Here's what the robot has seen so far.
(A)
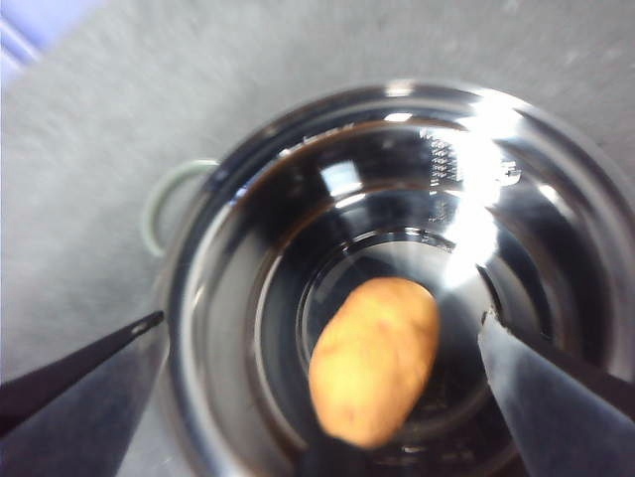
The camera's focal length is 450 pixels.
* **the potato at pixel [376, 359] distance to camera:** 222 mm
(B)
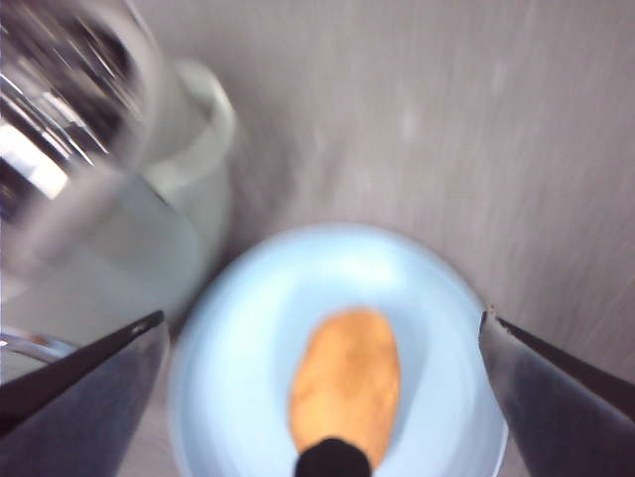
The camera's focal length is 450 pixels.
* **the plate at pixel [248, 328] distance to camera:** 308 mm
